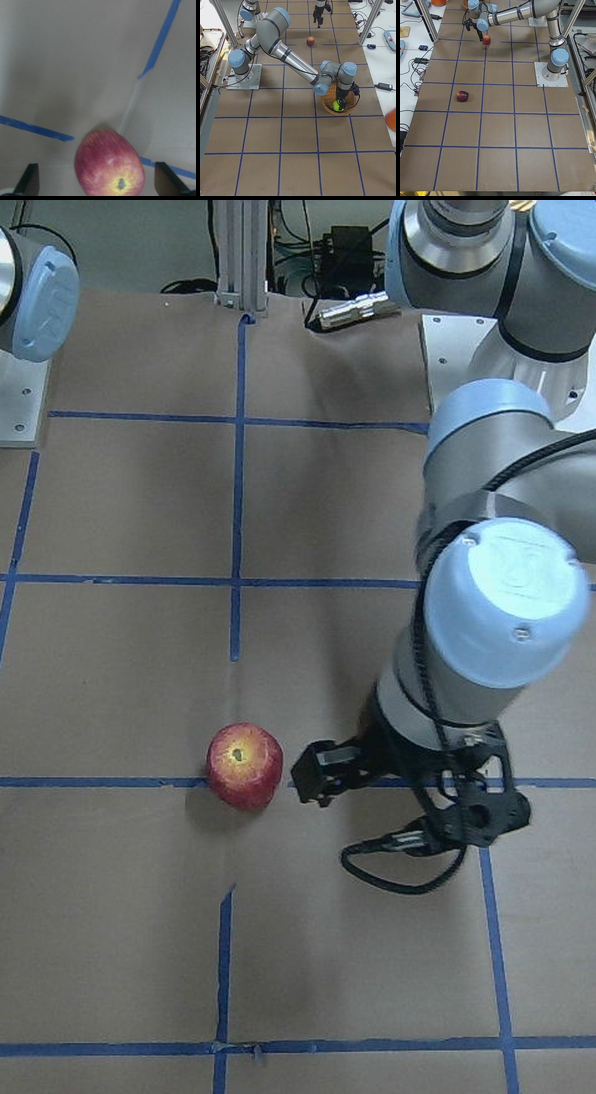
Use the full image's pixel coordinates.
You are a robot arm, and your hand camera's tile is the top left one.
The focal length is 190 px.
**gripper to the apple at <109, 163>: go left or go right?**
right

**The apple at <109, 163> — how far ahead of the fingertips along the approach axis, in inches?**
1.2

